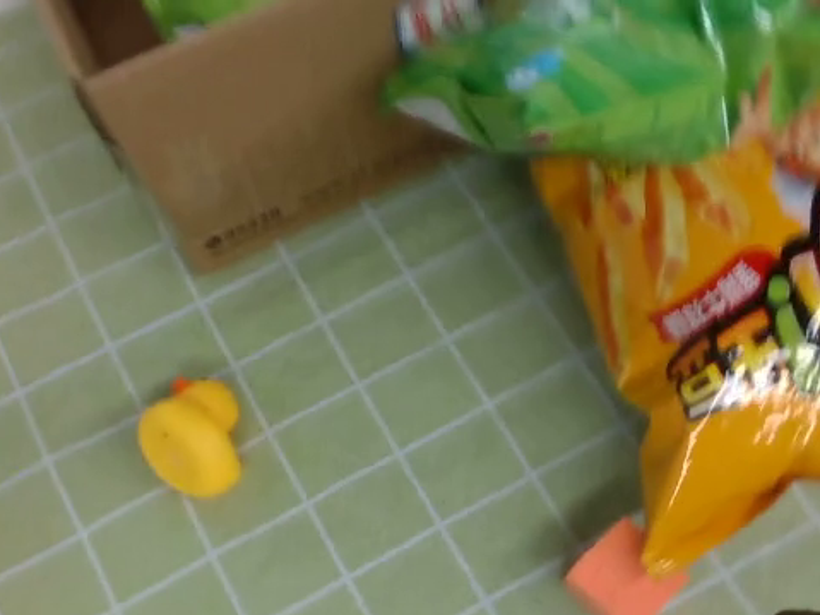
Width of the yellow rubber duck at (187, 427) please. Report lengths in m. 0.041
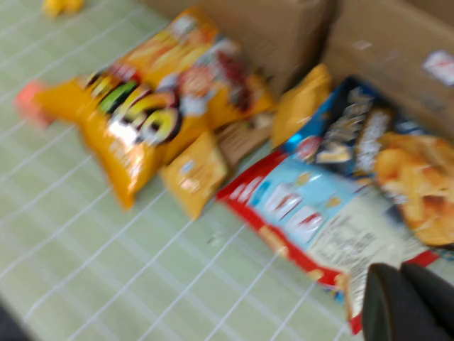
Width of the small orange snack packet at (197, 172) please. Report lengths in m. 0.075
